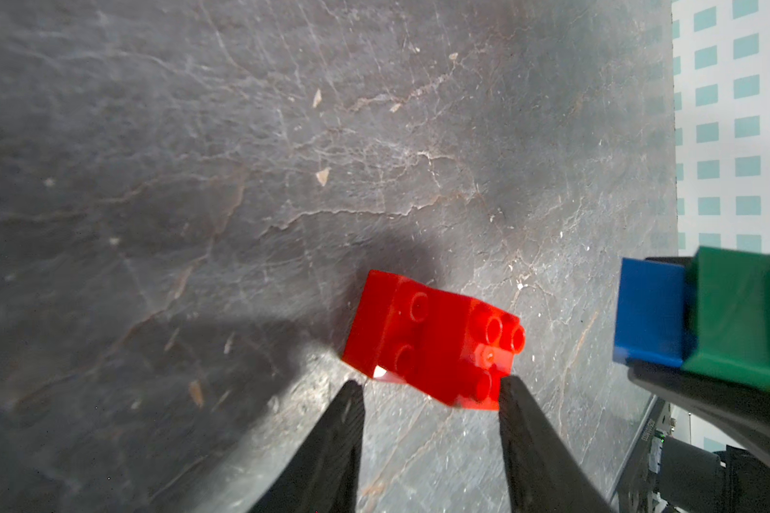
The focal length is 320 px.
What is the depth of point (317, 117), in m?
0.109
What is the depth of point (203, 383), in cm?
8.6
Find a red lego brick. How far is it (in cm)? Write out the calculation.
Pixel: (430, 339)
Edges: (355, 316), (511, 368)
Size in pixels = sqrt((511 - 355)**2 + (368 - 316)**2) = 164 px
Actual size ~ 6.0 cm
Depth = focal length * actual size / size in pixels = 320 * 6.0 / 164 = 11.7 cm
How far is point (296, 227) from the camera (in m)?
0.104
